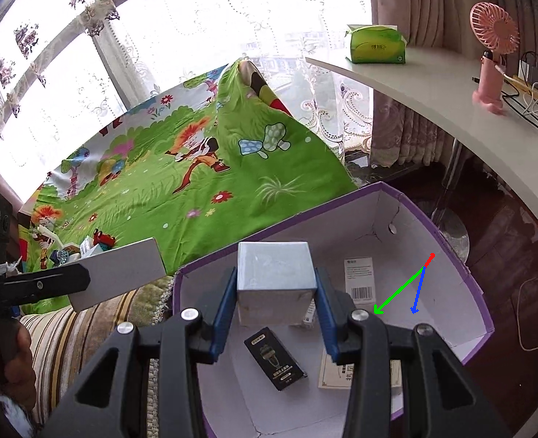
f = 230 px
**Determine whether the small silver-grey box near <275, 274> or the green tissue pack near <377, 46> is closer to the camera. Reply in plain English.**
The small silver-grey box is nearer.

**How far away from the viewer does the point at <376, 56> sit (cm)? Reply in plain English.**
It's roughly 34.8 cm from the lens.

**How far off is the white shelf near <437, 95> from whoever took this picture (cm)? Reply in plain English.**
That's 23.3 cm.

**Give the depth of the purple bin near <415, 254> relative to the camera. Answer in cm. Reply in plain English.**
Somewhere near 25.3 cm.

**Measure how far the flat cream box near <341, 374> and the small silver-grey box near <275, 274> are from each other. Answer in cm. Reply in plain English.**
Roughly 18.5 cm in a straight line.

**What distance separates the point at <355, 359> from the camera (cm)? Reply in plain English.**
I'd estimate 6.4 cm.

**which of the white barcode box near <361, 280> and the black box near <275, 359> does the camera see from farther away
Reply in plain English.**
The white barcode box is the farther one.

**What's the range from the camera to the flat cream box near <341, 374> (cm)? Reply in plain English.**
It's roughly 19.7 cm from the lens.

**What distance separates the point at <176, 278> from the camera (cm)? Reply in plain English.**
The camera is 26.0 cm from the point at <176, 278>.

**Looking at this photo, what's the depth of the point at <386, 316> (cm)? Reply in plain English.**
About 26.4 cm from the camera.

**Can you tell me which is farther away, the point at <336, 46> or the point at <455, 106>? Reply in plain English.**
I think the point at <336, 46>.

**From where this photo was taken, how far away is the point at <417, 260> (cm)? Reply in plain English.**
I'd say 25.3 cm.

